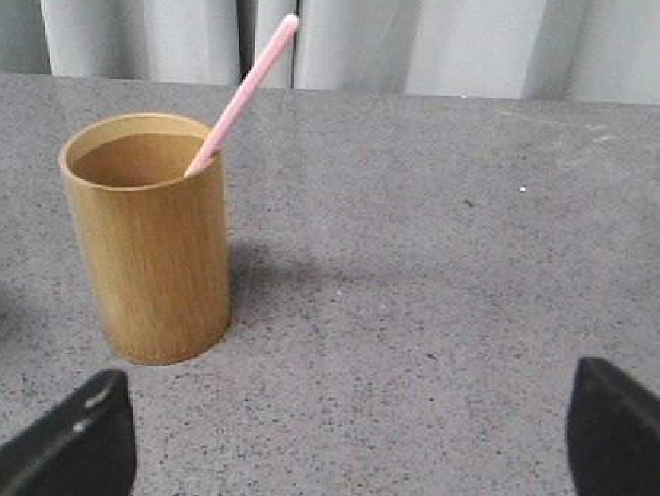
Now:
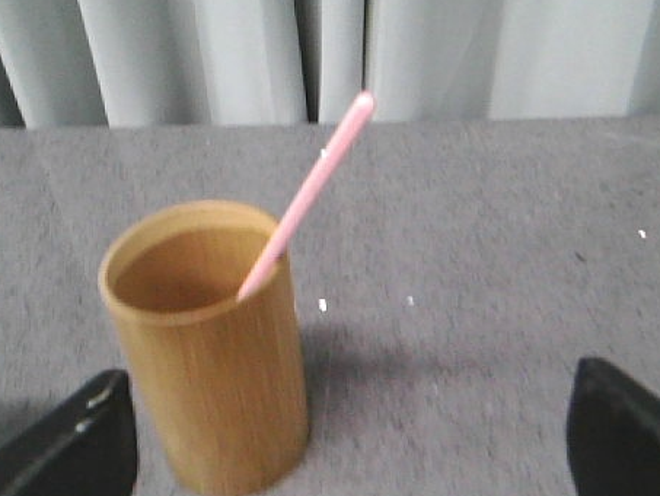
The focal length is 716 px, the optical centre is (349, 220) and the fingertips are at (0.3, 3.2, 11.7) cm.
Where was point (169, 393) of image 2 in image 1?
[114, 256]
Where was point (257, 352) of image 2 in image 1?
[191, 227]
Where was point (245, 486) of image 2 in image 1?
[172, 350]
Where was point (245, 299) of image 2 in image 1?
[184, 179]
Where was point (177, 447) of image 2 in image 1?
[116, 308]
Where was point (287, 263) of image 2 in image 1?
[221, 161]
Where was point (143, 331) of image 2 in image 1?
[96, 196]
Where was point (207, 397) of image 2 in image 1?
[147, 261]
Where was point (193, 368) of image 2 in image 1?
[136, 233]
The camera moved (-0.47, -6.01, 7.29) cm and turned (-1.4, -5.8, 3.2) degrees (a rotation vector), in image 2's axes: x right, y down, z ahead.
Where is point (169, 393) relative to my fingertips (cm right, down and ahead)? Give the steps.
In image 1: (114, 256)
Lens distortion: small
Without the rotation = (114, 256) rotated by (1.4, 5.8, -3.2) degrees = (194, 248)
Shift in y = 248 - 393 = -145 px
Pixels from centre = 248 - 220 = 28 px
Depth = (focal length * move down - pixels from centre * move ahead) / shift = (716 * (-6.01) - 28 * 7.29) / (-145) = (-4303.16 - 204.12) / (-145) = -4507.28 / (-145) = 31.1 cm
Right of the camera = (x - centre x) * depth / focal length = (169 - 349) * 31.1 / 716 = -7.8 cm
Down from the camera = (y - centre y) * depth / focal length = (393 - 220) * 31.1 / 716 = 7.5 cm
Offset = (right, down, depth) - fingertips = (-7.8, 7.5, 31.1) - (0.3, 3.2, 11.7) = (-8.1, 4.3, 19.4) cm
Is that point where the fingertips would close? no
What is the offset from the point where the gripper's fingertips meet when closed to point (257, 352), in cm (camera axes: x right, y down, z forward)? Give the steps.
In image 1: (191, 227)
Lens distortion: small
Without the rotation = (191, 227) rotated by (1.4, 5.8, -3.2) degrees = (266, 216)
Shift in y = 216 - 352 = -136 px
Pixels from centre = 216 - 220 = -4 px
Depth = (focal length * move down - pixels from centre * move ahead) / shift = (716 * (-6.01) - (-4) * 7.29) / (-136) = (-4303.16 - (-29.16)) / (-136) = -4274 / (-136) = 31.4 cm
Right of the camera = (x - centre x) * depth / focal length = (257 - 349) * 31.4 / 716 = -4.0 cm
Down from the camera = (y - centre y) * depth / focal length = (352 - 220) * 31.4 / 716 = 5.8 cm
Offset = (right, down, depth) - fingertips = (-4.0, 5.8, 31.4) - (0.3, 3.2, 11.7) = (-4.3, 2.6, 19.7) cm
Is that point where the fingertips would close? no
